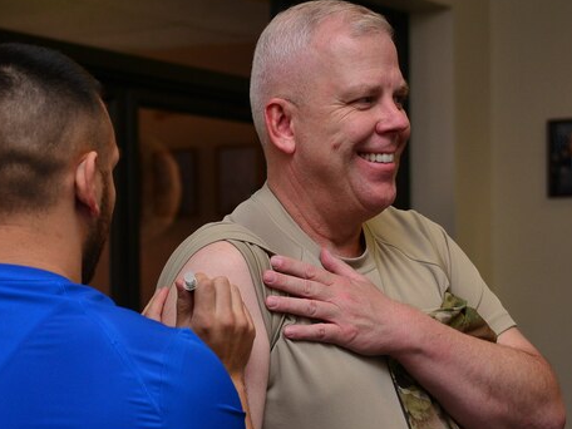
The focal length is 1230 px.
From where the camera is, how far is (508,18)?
5.28 m

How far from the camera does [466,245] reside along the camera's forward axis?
512 cm

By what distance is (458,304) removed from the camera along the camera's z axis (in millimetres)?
1681

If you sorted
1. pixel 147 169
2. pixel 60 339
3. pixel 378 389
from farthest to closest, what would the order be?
pixel 147 169, pixel 378 389, pixel 60 339

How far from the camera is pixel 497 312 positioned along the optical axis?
1777 millimetres

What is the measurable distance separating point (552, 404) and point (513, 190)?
367 cm

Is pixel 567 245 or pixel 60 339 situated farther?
pixel 567 245

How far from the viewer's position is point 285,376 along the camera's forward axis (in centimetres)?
147

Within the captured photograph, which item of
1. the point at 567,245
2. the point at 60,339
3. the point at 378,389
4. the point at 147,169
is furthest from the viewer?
the point at 567,245

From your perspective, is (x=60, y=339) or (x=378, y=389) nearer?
(x=60, y=339)

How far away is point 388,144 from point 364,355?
280 millimetres

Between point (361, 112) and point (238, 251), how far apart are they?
25 cm

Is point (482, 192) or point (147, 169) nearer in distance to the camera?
point (147, 169)

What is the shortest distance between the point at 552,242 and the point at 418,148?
0.69 meters

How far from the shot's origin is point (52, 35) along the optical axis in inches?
141

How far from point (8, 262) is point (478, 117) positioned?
419 cm

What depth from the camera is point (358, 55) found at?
1.58m

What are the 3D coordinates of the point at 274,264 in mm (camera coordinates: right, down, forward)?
(-14, 60, 1501)

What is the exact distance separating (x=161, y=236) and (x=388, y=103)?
7.96 ft

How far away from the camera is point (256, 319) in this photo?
1.47m

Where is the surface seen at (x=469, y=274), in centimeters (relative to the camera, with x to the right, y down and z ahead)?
(27, 9, 178)

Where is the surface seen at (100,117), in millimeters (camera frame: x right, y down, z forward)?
(-187, -98, 1250)

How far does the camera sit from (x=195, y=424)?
3.71 ft
